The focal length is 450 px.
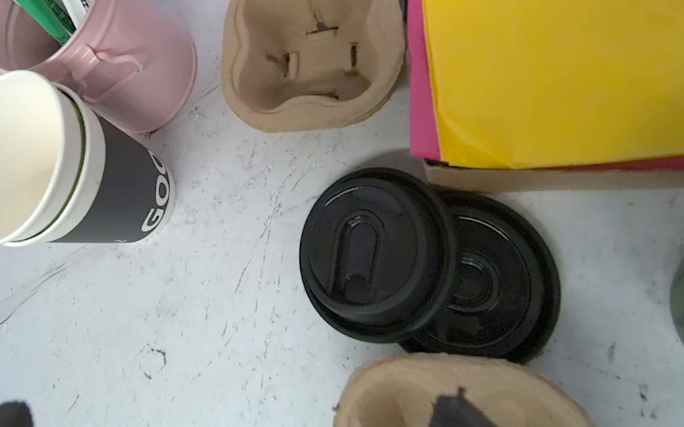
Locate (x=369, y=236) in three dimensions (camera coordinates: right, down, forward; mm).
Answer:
(12, 11, 257)

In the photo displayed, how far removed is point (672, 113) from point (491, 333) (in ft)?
0.376

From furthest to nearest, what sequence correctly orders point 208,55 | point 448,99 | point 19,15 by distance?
point 208,55
point 19,15
point 448,99

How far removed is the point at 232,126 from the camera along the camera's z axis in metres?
0.316

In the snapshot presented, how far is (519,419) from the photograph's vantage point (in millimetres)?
237

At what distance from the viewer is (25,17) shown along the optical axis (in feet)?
0.847

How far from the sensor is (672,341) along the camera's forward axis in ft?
0.844

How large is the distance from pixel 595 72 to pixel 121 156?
236 mm

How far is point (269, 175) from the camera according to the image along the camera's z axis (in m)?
0.305

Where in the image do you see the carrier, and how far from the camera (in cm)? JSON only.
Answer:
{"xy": [518, 402], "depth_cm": 22.8}

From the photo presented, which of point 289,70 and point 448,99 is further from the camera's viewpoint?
point 289,70

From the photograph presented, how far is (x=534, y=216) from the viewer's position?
27.4 centimetres

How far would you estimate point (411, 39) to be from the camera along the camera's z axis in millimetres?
244

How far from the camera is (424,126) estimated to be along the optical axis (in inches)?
9.00

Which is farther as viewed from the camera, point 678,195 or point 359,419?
point 678,195

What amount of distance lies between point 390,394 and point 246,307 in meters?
0.102

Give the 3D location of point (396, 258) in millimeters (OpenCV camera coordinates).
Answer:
(24, 20, 246)

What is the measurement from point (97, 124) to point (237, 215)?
113 millimetres
